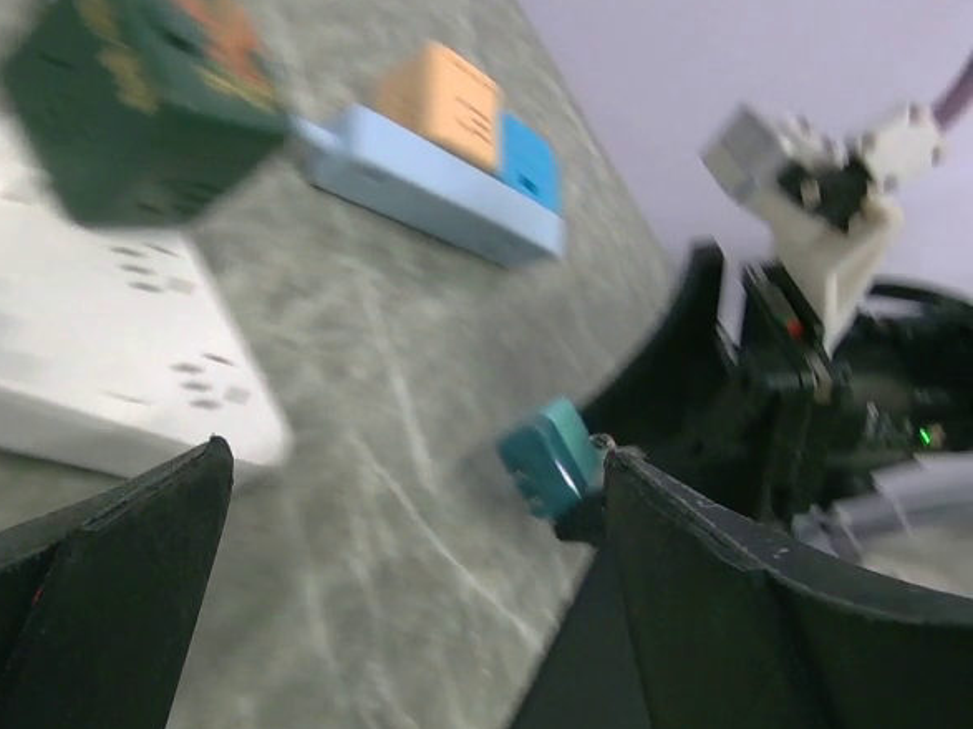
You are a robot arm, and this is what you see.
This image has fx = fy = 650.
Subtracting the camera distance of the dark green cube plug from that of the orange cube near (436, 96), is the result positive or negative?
Positive.

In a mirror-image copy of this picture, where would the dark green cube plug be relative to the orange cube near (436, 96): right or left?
Right.

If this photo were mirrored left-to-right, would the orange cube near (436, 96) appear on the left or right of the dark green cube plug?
Left.

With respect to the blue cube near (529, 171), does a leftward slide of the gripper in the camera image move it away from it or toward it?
Away from it.

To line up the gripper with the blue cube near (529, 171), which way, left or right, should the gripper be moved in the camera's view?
Right.

